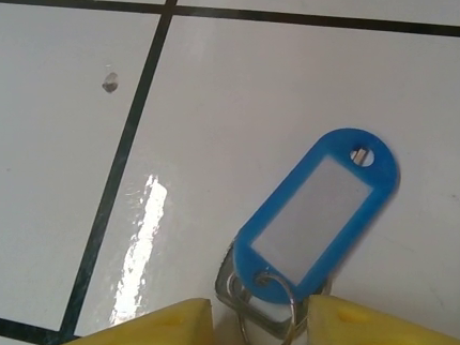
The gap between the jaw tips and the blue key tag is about 2 centimetres.
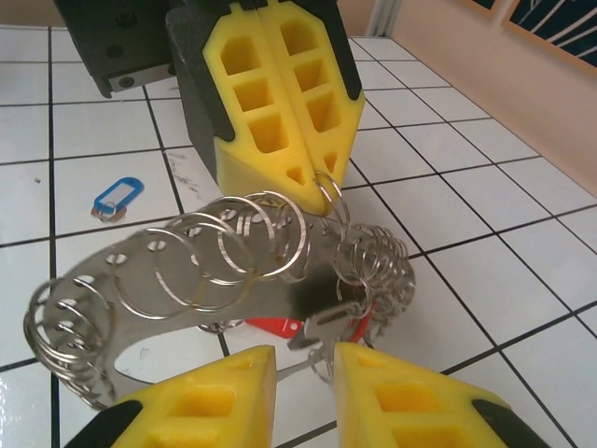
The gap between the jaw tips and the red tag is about 17 centimetres.
